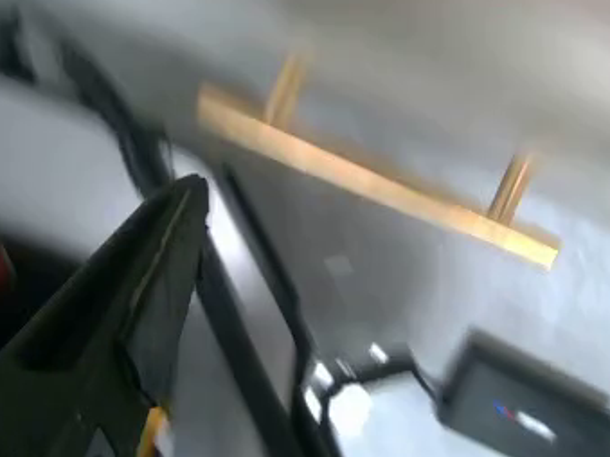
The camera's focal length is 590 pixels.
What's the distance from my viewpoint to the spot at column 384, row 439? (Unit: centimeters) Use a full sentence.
From where the picture was taken, the spot at column 384, row 439 is about 75.3 cm away.
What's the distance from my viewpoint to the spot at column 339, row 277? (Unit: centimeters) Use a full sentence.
From where the picture was taken, the spot at column 339, row 277 is about 71.3 cm away.
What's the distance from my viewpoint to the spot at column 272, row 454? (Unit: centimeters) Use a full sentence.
From where the picture was taken, the spot at column 272, row 454 is about 46.6 cm away.
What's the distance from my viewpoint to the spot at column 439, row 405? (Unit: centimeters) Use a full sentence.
From where the picture was taken, the spot at column 439, row 405 is about 71.8 cm away.
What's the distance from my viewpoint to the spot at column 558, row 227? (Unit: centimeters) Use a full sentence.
From where the picture was taken, the spot at column 558, row 227 is about 67.1 cm away.
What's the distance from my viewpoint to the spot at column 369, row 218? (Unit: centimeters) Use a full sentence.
From where the picture was taken, the spot at column 369, row 218 is about 69.0 cm away.
